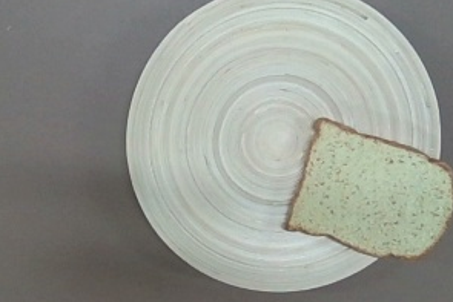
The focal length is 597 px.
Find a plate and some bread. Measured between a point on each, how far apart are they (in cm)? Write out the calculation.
Plate: at (238, 157), depth ≈ 59.7 cm
Bread: at (372, 192), depth ≈ 55.9 cm
Difference across the image ≈ 12.6 cm
Depth difference = 59.7 − 55.9 = 3.8 cm
Distance = √(difference across the image² + depth difference²) = √(12.6² + 3.8²) = 13.2 cm
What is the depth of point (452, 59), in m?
0.579
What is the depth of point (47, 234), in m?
0.634
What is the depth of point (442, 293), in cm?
62.2
